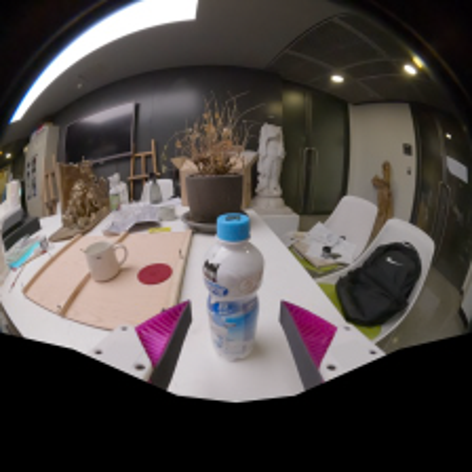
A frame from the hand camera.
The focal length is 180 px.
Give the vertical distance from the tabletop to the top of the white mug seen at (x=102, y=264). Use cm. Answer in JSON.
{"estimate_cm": 7.6}

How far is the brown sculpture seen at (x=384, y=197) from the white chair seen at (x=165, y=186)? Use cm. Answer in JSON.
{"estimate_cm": 329.1}

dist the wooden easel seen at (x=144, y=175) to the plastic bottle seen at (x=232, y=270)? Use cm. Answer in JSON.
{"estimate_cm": 272.3}

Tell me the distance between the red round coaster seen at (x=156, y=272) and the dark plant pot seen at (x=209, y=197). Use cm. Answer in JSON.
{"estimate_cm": 32.2}

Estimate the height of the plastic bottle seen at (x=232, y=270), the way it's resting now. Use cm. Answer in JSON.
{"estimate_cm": 20.4}

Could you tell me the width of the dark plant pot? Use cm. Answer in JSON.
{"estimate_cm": 18.8}

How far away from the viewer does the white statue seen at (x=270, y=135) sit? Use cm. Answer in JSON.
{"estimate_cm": 211.3}

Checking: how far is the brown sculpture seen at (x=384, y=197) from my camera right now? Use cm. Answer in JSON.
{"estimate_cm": 226.7}

